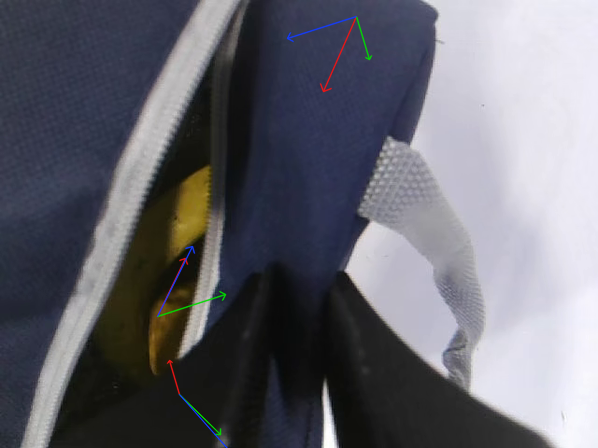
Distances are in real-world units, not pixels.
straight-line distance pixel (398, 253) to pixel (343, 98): 10 in
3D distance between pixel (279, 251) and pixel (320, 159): 1 in
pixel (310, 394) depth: 4 in
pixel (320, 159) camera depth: 4 in
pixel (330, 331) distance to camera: 4 in
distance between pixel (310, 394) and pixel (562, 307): 12 in
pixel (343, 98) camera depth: 4 in
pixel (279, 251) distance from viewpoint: 4 in
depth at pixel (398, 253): 13 in
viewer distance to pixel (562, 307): 13 in
